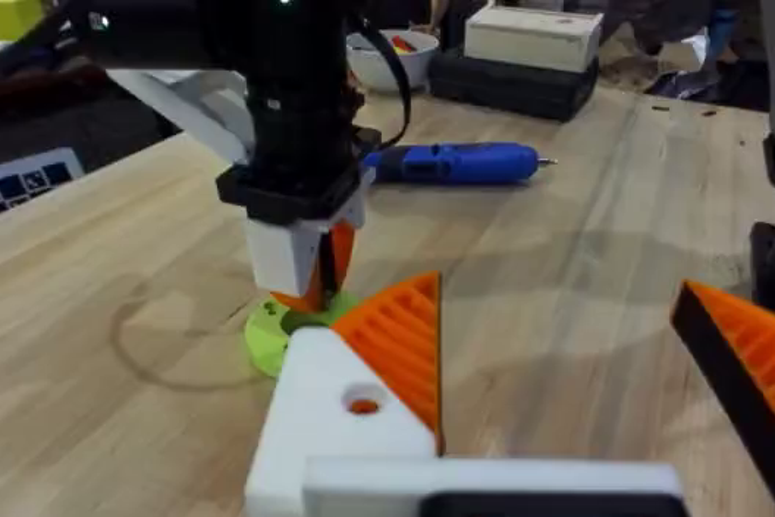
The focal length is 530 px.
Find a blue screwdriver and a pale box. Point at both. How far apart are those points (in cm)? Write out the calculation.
Blue screwdriver: at (449, 162), depth ≈ 58.9 cm
Pale box: at (529, 35), depth ≈ 78.1 cm
Offset in the image plane ≈ 25.4 cm
Depth offset = 78.1 - 58.9 = 19.2 cm
Straight-line distance = √(offset in the image plane² + depth offset²) = √(25.4² + 19.2²) = 31.8 cm
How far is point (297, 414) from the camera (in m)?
0.128
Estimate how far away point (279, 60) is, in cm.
26.9
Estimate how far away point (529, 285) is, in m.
0.468
